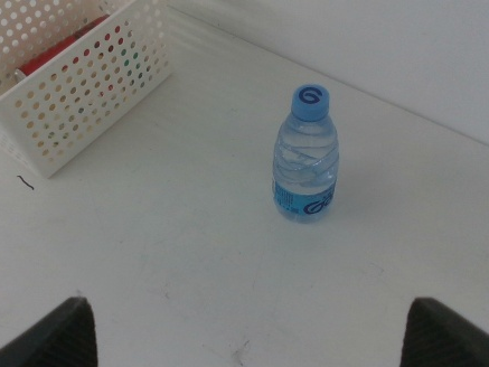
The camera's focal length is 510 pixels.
How much jaw opening does the bottle @ (307,140) require in millimeters? Just the number. -> 61
camera to the bottle @ (307,140) distance pls
(Unit: millimeters) Just the number. -> 465
